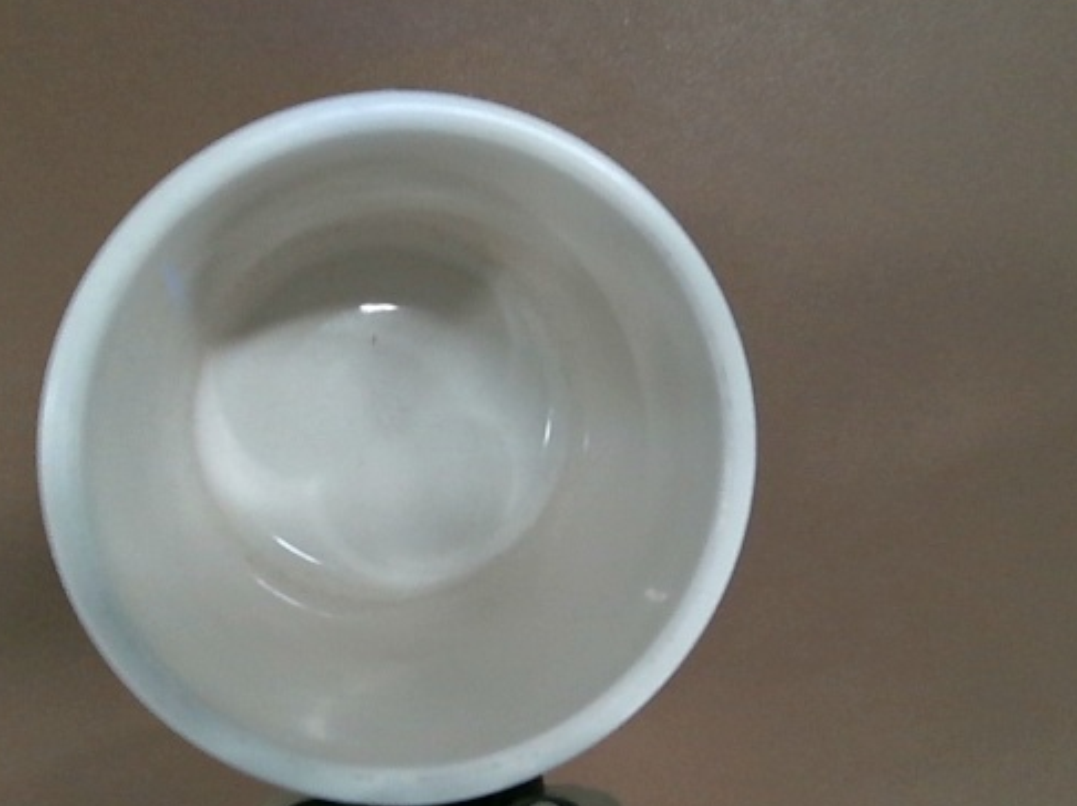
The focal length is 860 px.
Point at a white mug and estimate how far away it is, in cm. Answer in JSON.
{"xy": [397, 406], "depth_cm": 18.2}
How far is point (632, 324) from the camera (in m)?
0.146
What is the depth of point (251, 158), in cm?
11.3
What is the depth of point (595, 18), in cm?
19.1
